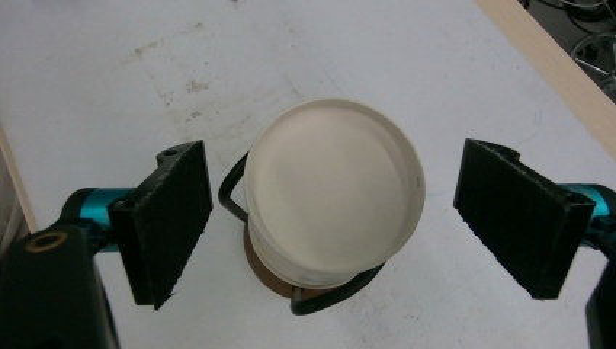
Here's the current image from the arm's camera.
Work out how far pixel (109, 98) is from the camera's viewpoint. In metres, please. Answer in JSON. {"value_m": 0.31}
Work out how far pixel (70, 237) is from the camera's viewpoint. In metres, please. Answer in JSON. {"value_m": 0.06}
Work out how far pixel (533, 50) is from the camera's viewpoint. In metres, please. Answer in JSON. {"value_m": 0.35}
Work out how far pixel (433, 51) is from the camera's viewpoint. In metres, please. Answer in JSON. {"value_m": 0.34}
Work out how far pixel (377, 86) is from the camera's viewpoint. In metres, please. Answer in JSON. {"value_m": 0.33}
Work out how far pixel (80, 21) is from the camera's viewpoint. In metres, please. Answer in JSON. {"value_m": 0.33}
